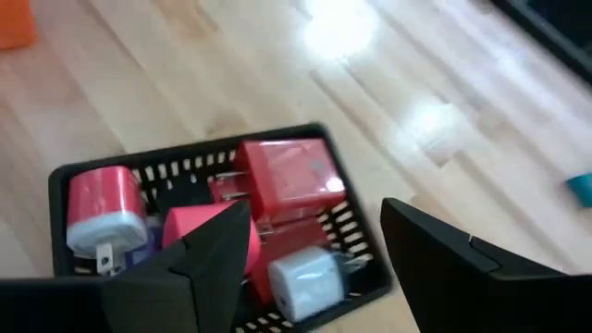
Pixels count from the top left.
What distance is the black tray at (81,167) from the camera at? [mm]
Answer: It's about 146 mm away.
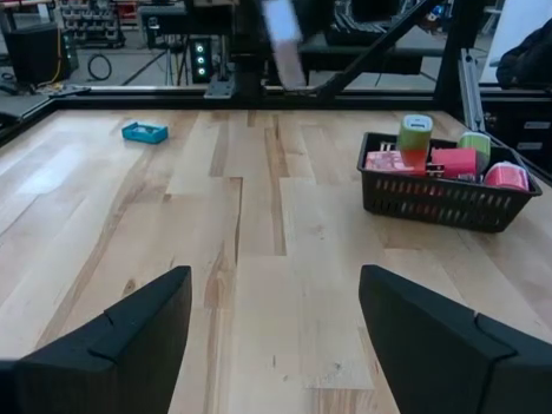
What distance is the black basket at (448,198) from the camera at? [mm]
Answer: It's about 370 mm away.
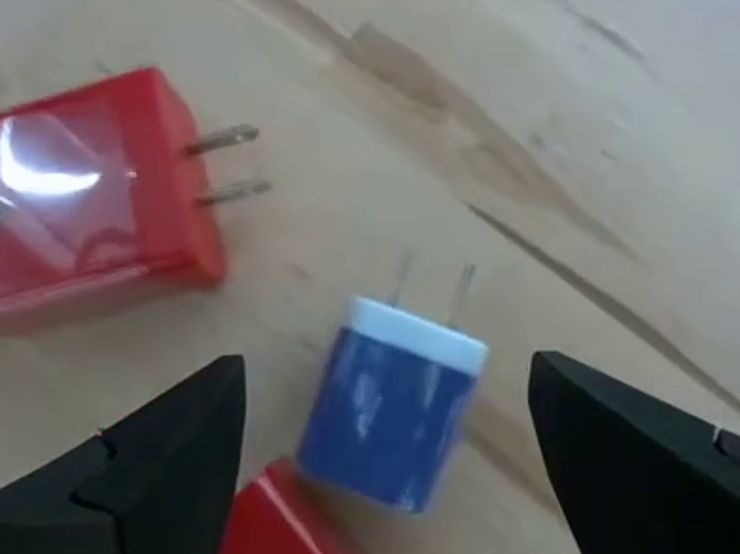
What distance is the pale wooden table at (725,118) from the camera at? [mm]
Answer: It's about 150 mm away.
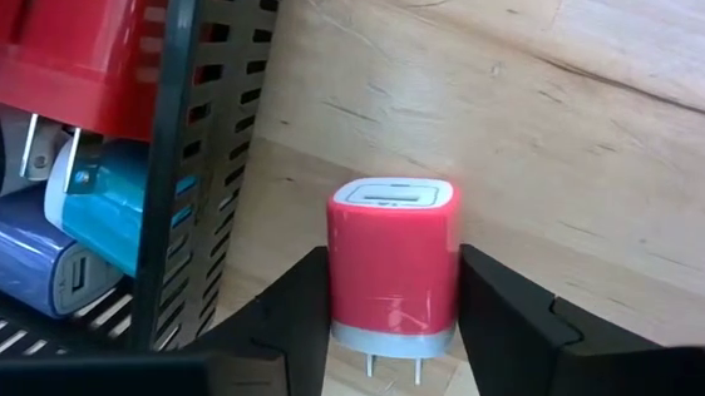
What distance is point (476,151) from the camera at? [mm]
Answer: It's about 101 mm away.
